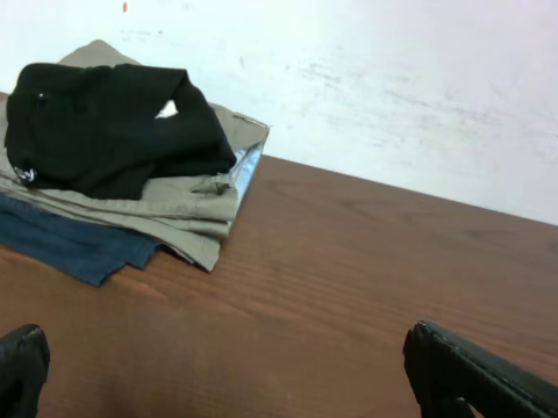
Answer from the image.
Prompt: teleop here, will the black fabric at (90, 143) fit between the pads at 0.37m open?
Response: yes

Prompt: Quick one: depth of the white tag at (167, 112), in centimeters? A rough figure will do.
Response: That's 41cm.

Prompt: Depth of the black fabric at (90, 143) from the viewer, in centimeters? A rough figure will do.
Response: 33cm.

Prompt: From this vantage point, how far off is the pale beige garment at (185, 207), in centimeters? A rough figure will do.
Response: Looks like 34cm.

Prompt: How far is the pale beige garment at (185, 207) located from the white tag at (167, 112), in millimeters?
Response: They're about 134mm apart.

